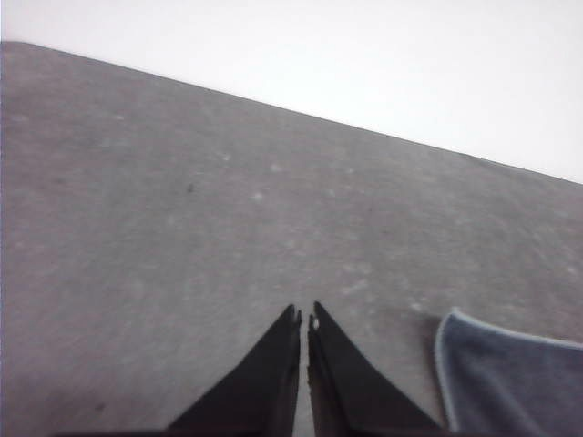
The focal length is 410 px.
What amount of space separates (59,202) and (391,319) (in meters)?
0.34

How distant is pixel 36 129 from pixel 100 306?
0.884 feet

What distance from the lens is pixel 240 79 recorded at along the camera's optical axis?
68.3cm

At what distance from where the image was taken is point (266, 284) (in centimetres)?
39.2

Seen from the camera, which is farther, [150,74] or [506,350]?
[150,74]

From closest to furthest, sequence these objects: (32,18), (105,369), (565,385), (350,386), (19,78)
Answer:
(350,386) → (105,369) → (565,385) → (19,78) → (32,18)

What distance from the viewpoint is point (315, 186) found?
21.67 inches

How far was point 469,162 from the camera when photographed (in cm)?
75.9

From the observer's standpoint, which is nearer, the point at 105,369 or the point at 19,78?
the point at 105,369

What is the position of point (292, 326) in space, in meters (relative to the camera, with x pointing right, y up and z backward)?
(-0.003, -0.028, -0.108)

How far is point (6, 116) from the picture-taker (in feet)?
1.57

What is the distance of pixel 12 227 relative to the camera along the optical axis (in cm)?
36.1

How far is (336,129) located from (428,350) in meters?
0.43

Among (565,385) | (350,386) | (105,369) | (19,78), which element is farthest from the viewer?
(19,78)

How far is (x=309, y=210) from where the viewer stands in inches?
19.82

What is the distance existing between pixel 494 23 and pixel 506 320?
1.483 feet

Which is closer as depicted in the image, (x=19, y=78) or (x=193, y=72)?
(x=19, y=78)

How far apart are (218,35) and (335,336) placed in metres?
0.64

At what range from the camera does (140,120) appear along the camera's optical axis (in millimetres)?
553

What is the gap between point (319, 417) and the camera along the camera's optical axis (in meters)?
0.09

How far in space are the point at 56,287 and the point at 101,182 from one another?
14.4cm

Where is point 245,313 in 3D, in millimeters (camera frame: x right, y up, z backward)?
(-50, -83, -360)

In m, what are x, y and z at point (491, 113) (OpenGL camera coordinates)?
(0.328, 0.182, -0.726)
